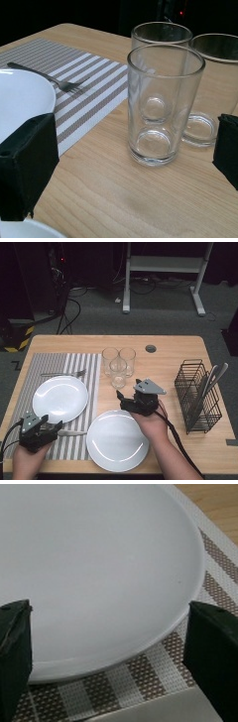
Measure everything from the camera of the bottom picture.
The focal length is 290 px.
Distance of the white plate at (11,546) from the lens, in centimetres? Answer in a sentence.
Answer: The picture puts the white plate at (11,546) at a depth of 20.9cm.
Under 9cm from the camera, the spot at (147,582)? Yes or no?
Answer: no
depth of the spot at (147,673)
I need it in centimetres. Answer in a sentence.
Answer: The distance between the lens and the spot at (147,673) is 15.7cm.
Does the camera see the spot at (178,558) at a greater distance than the spot at (135,614)? Yes or no?
Answer: yes
the depth at the spot at (174,507), in centimetres? Answer in a sentence.
Answer: The camera sees the spot at (174,507) at a depth of 22.6cm.
